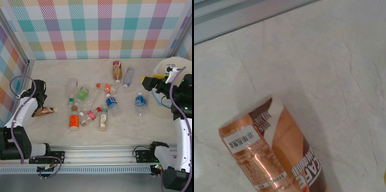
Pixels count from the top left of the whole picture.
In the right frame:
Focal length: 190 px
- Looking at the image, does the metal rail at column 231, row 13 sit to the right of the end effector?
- No
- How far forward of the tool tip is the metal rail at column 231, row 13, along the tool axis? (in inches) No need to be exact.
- 7 in
